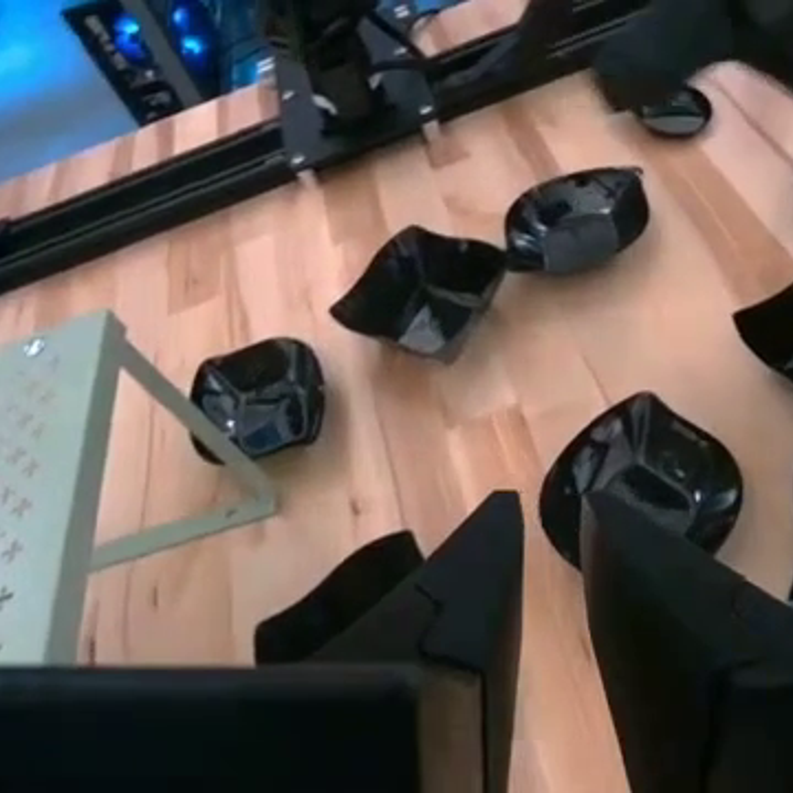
Input: will need to grip the small black plate at <576, 221>, how wide is it
Output: The physical width of the small black plate at <576, 221> comes out to 3.5 inches.
Input: Give the depth of the small black plate at <576, 221> relative to the camera.
Output: From the lens, the small black plate at <576, 221> is about 17.6 inches away.
